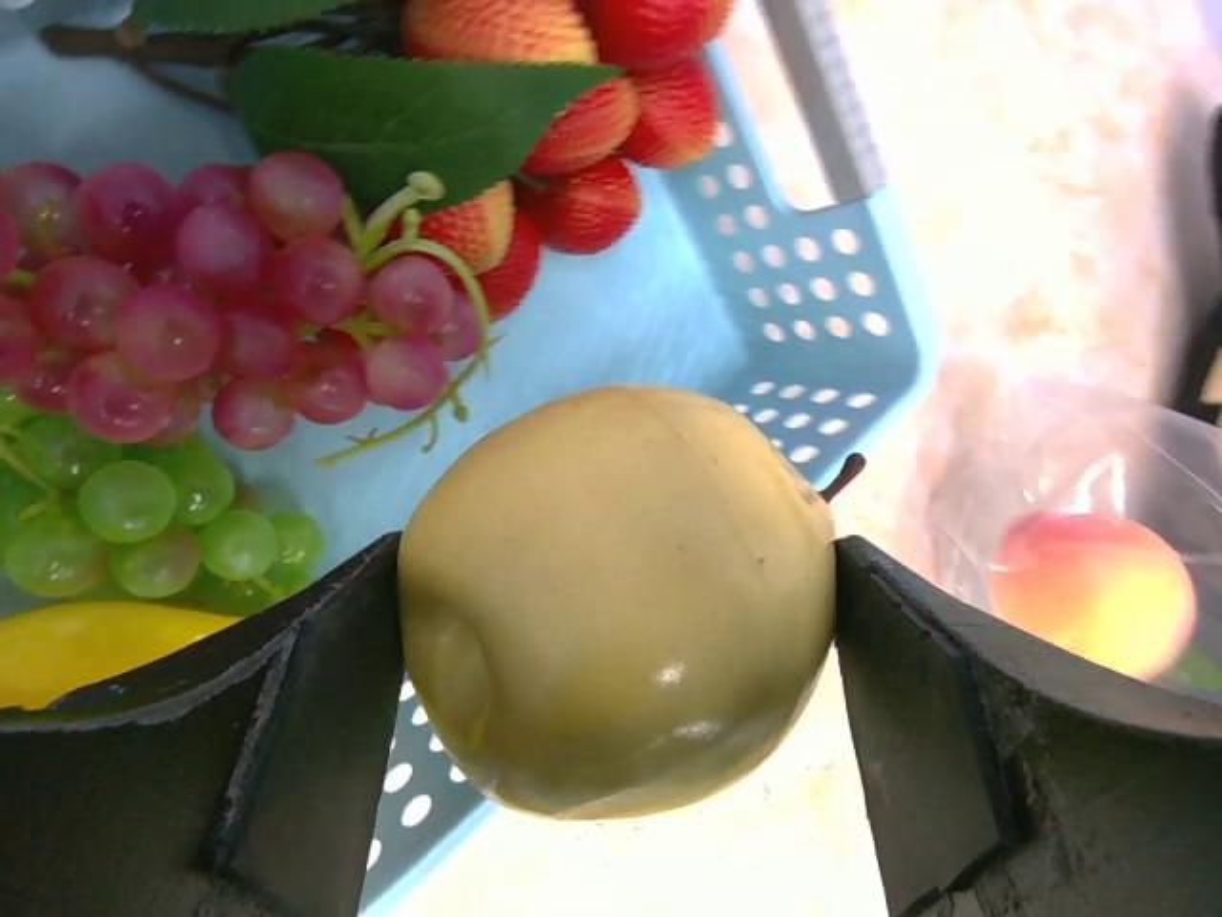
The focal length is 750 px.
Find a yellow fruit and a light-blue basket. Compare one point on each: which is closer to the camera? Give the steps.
Yellow fruit: pixel (617, 572), depth ≈ 10.7 cm
Light-blue basket: pixel (753, 300), depth ≈ 27.9 cm
Compare the depths: 10.7 < 27.9
Closer to the camera: yellow fruit
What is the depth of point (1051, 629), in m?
0.310
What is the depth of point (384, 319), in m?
0.168
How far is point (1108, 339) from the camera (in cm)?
45.1
